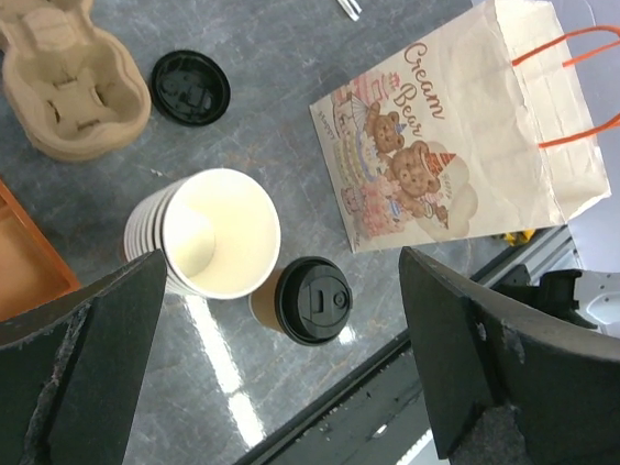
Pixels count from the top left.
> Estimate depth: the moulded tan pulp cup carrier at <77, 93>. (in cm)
40.1 centimetres
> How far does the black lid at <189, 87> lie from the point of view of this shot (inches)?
19.5 inches
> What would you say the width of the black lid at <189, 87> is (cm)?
8.9 centimetres
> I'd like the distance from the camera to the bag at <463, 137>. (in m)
0.411 metres
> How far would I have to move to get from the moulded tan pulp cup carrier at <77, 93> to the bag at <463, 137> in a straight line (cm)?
36.7 centimetres
